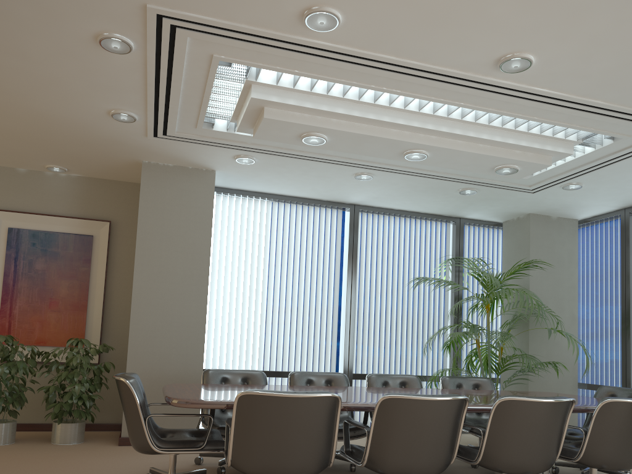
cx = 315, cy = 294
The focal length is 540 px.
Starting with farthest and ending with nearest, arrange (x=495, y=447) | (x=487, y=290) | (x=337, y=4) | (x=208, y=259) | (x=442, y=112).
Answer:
1. (x=487, y=290)
2. (x=208, y=259)
3. (x=442, y=112)
4. (x=495, y=447)
5. (x=337, y=4)

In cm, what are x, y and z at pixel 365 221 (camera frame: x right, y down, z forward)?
(68, -101, 749)

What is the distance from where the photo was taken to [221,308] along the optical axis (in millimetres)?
6857

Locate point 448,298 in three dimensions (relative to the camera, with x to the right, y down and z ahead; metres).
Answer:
(1.89, 0.05, 7.78)

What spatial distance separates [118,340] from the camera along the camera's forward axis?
6587mm

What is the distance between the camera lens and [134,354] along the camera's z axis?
5.75 meters

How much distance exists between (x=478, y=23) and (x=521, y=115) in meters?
1.39

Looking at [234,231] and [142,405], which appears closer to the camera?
[142,405]

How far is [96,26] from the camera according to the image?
11.1 ft

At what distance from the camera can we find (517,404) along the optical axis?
3589 mm

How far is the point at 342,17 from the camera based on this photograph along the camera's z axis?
3.17m

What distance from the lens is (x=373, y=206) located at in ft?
24.3

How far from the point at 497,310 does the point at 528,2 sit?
5.55 m

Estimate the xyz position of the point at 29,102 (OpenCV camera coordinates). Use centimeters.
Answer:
(-239, -161, 454)

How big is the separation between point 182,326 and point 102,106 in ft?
7.79

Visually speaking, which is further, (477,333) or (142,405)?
(477,333)

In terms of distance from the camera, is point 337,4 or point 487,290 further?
point 487,290

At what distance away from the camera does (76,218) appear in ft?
21.3

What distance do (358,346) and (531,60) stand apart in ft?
14.6

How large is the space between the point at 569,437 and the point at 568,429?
0.31 meters

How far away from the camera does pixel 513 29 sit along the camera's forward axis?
3212 mm

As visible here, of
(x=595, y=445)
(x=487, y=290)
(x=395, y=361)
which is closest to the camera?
(x=595, y=445)

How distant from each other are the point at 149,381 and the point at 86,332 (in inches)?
50.4
